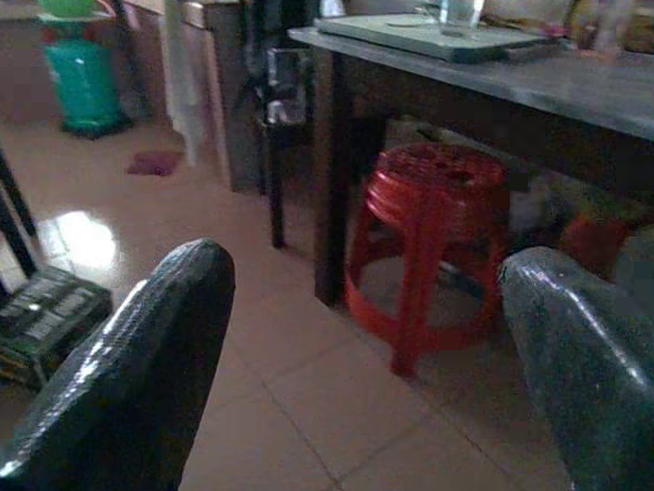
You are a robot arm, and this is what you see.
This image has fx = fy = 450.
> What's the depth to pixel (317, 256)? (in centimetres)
~113.1 cm
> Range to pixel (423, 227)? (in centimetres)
~82.9 cm
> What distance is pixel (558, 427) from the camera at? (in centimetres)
~7.8 cm
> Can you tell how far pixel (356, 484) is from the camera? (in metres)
~0.825 m
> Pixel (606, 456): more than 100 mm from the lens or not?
no
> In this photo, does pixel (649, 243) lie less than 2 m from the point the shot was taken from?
yes
